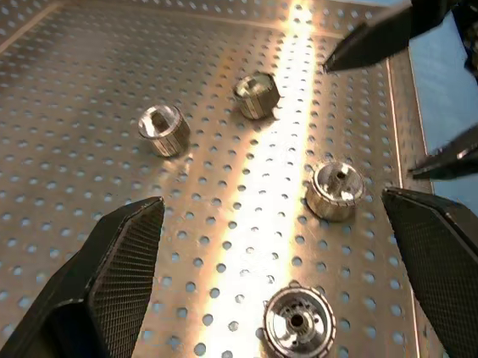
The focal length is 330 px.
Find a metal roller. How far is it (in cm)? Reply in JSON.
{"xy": [163, 127], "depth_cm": 26.7}
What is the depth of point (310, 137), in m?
0.265
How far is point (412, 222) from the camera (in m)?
0.089
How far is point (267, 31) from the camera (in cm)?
34.8
